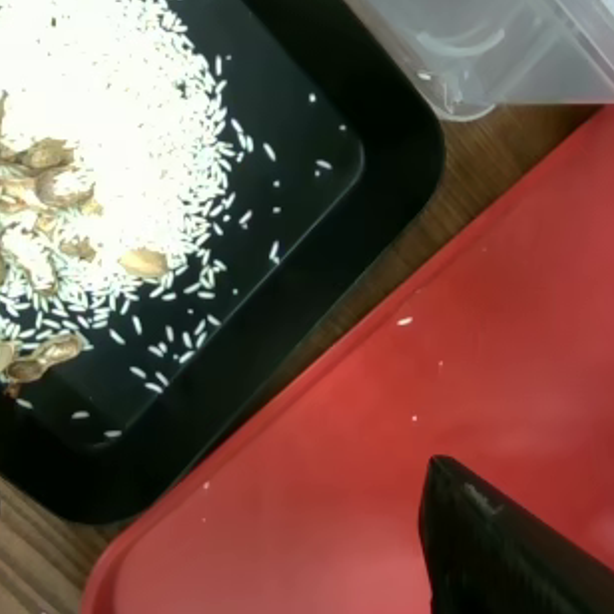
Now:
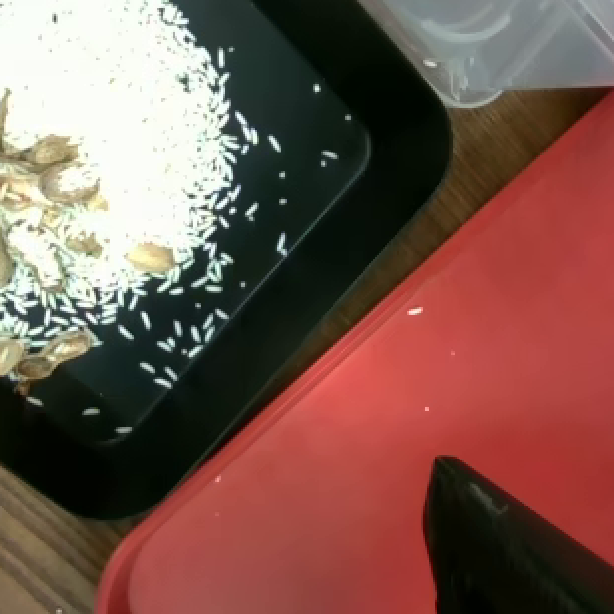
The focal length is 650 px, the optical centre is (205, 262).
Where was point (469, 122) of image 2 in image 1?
[462, 136]
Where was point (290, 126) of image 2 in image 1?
[285, 135]
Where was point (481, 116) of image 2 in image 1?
[474, 130]
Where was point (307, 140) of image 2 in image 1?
[302, 149]
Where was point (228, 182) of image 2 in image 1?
[222, 189]
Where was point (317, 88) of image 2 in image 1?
[313, 98]
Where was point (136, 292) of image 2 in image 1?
[128, 296]
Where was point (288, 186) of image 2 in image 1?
[281, 194]
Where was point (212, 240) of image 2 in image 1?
[205, 246]
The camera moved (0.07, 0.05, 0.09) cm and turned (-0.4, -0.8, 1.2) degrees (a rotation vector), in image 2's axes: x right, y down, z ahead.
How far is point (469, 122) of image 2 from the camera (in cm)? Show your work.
Same point in image 1: (462, 136)
Lens distortion: small
Without the rotation = (462, 136) rotated by (0.4, 0.8, -1.2) degrees = (470, 125)
Disparity in y = 125 - 122 = 3 px, too small to triangulate
Estimated depth ~ 26.7 cm
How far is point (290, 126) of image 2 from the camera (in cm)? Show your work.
Same point in image 1: (285, 135)
Lens distortion: small
Without the rotation = (285, 135) rotated by (0.4, 0.8, -1.2) degrees = (292, 128)
Disparity in x = 292 - 290 = 2 px, too small to triangulate
Estimated depth ~ 24.7 cm
